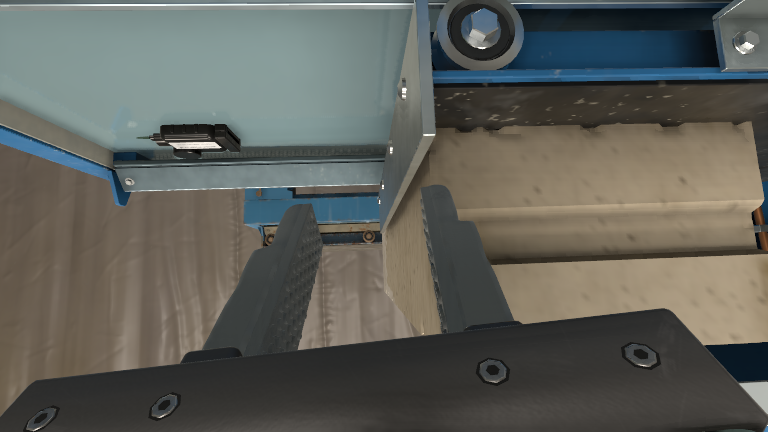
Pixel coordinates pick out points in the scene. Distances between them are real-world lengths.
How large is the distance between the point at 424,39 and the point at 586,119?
0.368ft

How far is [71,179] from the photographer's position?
251.8 centimetres

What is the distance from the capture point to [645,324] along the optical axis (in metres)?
0.060

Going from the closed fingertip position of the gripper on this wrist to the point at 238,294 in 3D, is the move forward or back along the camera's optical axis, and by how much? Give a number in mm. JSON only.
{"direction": "back", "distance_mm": 48}

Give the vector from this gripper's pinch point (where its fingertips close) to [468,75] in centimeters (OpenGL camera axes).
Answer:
(4.3, 6.3, -2.2)

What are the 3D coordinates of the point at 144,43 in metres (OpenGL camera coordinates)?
(-0.187, 0.135, -0.305)

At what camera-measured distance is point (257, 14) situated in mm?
276

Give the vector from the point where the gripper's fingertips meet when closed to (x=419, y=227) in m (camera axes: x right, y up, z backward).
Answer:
(0.030, -0.008, -0.119)

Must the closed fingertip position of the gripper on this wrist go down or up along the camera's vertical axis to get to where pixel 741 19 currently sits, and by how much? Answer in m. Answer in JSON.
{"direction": "up", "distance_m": 0.091}

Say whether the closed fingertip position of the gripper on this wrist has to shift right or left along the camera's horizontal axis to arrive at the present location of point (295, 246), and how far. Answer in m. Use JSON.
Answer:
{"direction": "left", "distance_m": 0.022}

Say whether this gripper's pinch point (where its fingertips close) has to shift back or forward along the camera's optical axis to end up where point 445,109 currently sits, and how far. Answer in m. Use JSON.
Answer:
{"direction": "forward", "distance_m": 0.048}

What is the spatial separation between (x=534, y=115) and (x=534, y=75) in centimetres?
4.1

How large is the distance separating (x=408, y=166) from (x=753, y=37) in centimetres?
16.6

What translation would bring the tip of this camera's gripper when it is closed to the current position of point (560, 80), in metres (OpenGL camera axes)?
(0.087, 0.063, -0.027)

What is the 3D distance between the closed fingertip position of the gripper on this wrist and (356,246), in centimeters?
125.2

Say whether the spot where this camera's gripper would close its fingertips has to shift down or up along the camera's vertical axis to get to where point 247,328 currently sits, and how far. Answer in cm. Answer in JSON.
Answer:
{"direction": "down", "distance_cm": 2.6}

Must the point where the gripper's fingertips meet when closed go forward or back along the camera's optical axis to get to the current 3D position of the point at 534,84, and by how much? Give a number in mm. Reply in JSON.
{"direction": "forward", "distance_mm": 27}

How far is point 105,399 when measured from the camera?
0.064m

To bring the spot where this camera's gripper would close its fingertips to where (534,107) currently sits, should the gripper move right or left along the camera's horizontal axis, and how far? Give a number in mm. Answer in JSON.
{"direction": "right", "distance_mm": 83}

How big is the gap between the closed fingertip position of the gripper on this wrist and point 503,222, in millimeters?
109
